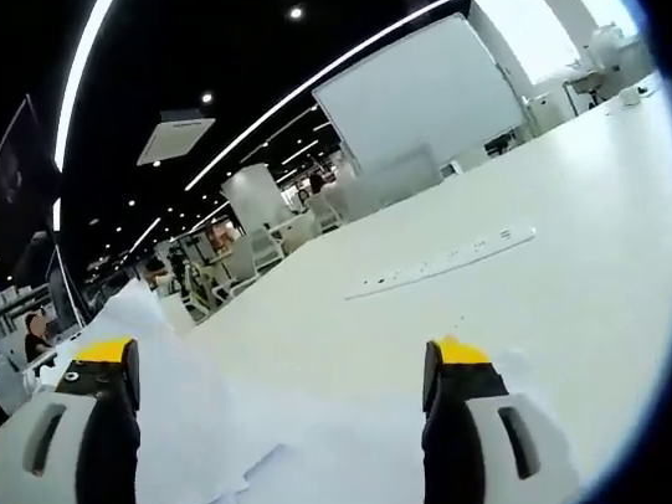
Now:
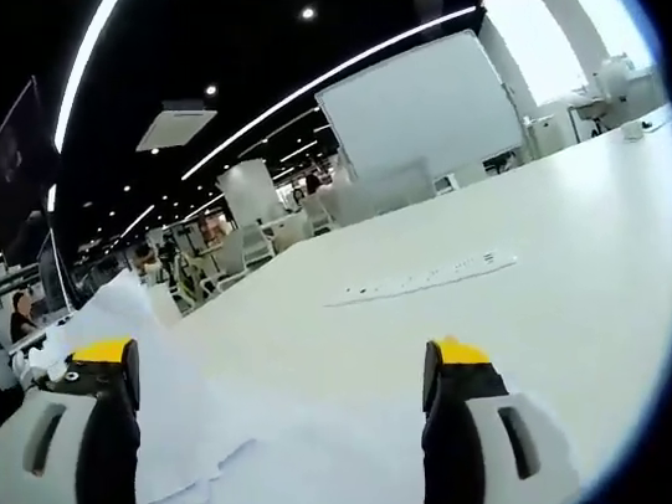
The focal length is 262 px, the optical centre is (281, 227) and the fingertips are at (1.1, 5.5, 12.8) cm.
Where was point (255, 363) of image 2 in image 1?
[273, 365]
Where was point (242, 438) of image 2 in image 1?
[265, 444]
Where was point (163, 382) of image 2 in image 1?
[178, 392]
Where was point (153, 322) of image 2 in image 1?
[165, 330]
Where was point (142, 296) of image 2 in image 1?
[153, 305]
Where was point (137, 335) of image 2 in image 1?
[139, 337]
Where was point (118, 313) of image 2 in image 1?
[127, 323]
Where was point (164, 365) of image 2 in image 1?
[178, 374]
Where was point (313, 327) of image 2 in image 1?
[331, 323]
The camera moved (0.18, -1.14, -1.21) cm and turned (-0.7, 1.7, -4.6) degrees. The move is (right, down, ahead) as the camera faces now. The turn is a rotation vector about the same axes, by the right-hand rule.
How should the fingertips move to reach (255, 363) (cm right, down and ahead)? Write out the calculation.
Same point in image 1: (273, 365)
Lens distortion: too large to triangulate
Depth ≈ 31.1 cm
Right of the camera ≈ -3.4 cm
Down from the camera ≈ 17.9 cm
Offset = (right, down, depth) - fingertips = (-3.4, 17.9, 31.1) - (1.1, 5.5, 12.8) = (-4.5, 12.4, 18.3) cm
Between the fingers? no
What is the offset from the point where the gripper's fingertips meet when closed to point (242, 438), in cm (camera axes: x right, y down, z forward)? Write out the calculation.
Same point in image 1: (265, 444)
Lens distortion: too large to triangulate
Depth ≈ 17.5 cm
Right of the camera ≈ -3.4 cm
Down from the camera ≈ 18.9 cm
Offset = (right, down, depth) - fingertips = (-3.4, 18.9, 17.5) - (1.1, 5.5, 12.8) = (-4.5, 13.4, 4.7) cm
Between the fingers? no
